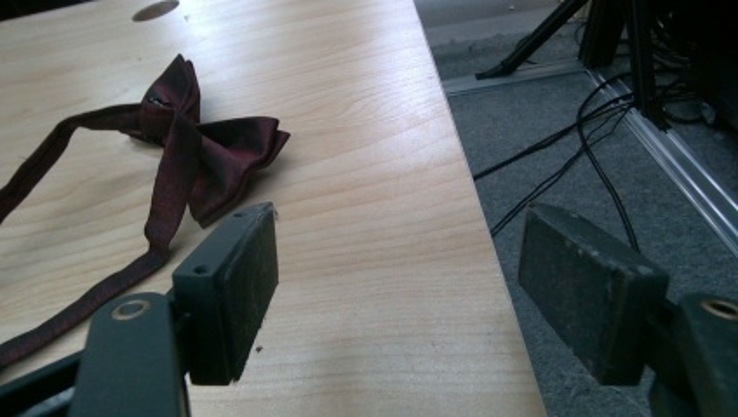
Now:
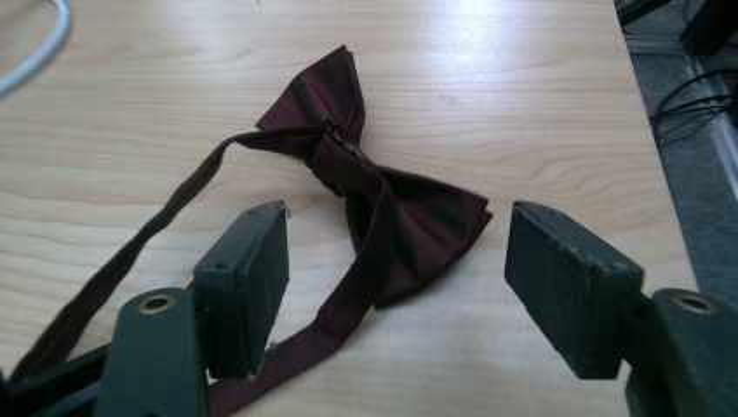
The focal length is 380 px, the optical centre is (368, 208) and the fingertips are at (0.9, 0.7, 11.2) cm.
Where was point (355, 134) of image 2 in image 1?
[188, 111]
